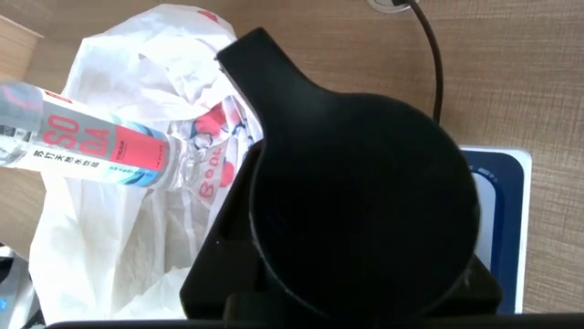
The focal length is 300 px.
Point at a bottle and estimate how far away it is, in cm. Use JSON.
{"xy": [82, 137], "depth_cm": 20.8}
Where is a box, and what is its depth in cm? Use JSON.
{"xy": [501, 210], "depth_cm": 14.7}
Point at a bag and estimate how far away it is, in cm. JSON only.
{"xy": [100, 247], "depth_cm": 31.5}
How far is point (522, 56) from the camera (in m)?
0.220
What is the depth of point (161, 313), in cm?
28.1
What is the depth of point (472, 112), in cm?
22.2
